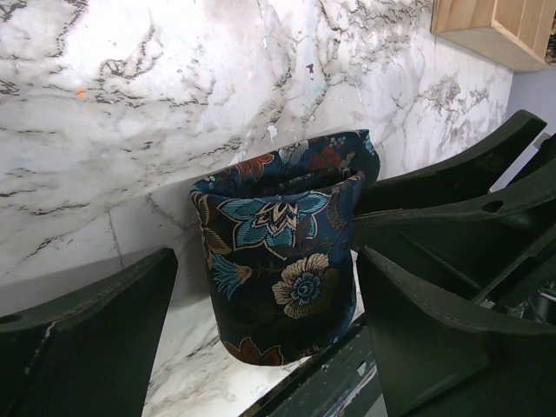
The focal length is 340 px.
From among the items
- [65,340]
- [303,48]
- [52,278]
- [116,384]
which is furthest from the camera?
[303,48]

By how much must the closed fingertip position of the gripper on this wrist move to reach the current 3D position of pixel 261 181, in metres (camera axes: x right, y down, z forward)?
(-0.003, -0.035, 0.029)

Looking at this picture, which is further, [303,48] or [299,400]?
[299,400]

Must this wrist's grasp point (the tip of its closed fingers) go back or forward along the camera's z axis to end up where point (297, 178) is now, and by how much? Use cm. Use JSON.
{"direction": "forward", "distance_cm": 4.7}

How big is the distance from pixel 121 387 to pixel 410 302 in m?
0.087

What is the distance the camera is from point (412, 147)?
13.01 inches

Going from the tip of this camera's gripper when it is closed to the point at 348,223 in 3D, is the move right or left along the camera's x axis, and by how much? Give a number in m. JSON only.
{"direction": "right", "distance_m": 0.035}

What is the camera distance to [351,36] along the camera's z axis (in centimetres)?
21.9

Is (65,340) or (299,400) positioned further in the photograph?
(299,400)

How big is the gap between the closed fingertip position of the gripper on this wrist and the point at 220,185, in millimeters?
38

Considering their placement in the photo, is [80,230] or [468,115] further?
[468,115]

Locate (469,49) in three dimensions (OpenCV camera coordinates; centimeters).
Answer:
(21.9, -18.9, 39.1)

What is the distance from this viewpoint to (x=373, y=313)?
0.126 m

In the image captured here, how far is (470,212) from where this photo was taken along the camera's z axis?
0.536ft

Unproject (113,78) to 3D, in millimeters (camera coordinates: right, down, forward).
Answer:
(-60, -48, 120)

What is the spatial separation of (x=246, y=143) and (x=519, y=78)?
666 mm

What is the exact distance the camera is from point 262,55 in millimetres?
168

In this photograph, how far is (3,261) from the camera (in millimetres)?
108

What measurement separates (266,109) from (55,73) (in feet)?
0.315

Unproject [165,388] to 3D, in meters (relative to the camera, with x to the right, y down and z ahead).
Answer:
(-0.057, 0.087, 0.168)

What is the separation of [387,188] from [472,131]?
34.1 cm

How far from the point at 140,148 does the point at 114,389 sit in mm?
84

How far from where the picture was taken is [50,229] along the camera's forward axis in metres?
0.115

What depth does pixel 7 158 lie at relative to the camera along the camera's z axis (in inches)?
4.05

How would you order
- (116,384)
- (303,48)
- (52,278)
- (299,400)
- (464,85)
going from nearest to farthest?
(116,384) → (52,278) → (303,48) → (299,400) → (464,85)

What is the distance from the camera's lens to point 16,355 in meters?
0.061

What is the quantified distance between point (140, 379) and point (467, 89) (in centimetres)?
47.1
